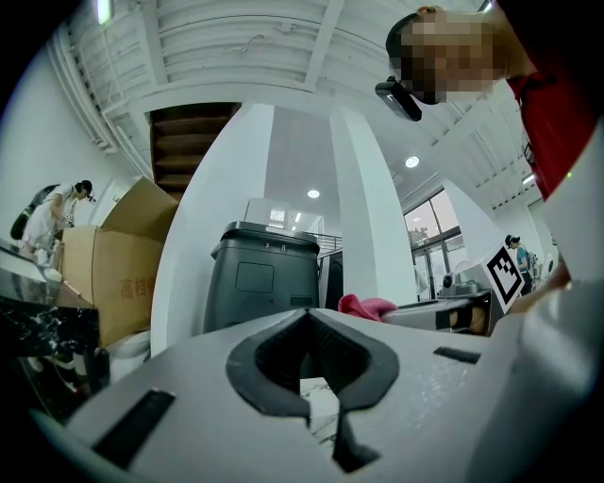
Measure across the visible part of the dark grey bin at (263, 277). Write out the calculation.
Real size: about 51.1 cm
Opposite edges: (211, 277), (317, 278)
Size in the image = sqrt((317 - 211)^2 + (278 - 277)^2) = 106 px
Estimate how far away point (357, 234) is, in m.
0.60
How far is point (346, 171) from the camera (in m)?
0.76
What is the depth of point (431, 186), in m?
3.95
